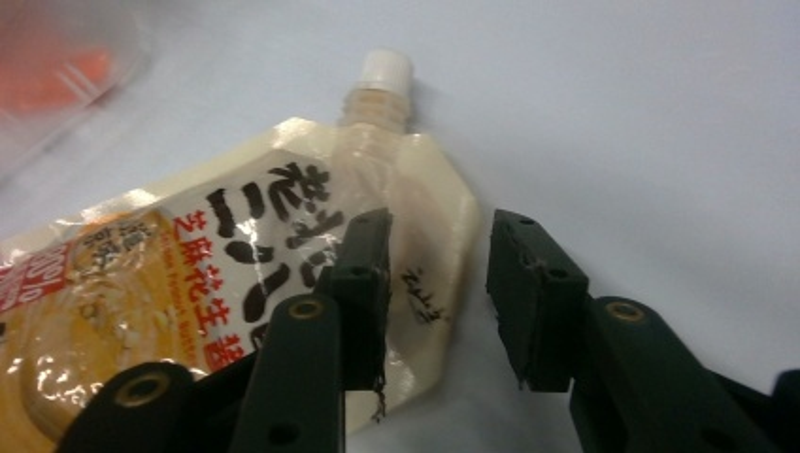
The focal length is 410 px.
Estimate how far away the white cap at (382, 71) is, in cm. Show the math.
Actual size ≈ 1.6 cm
Edges: (363, 66), (412, 79)
Size in the image = √((412 - 363)² + (79 - 66)²) = 51 px
Distance from the camera = focal length × actual size / size in the image = 410 × 1.6 / 51 = 12.9 cm
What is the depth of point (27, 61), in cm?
12.9
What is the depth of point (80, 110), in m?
0.152
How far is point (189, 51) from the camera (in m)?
0.169
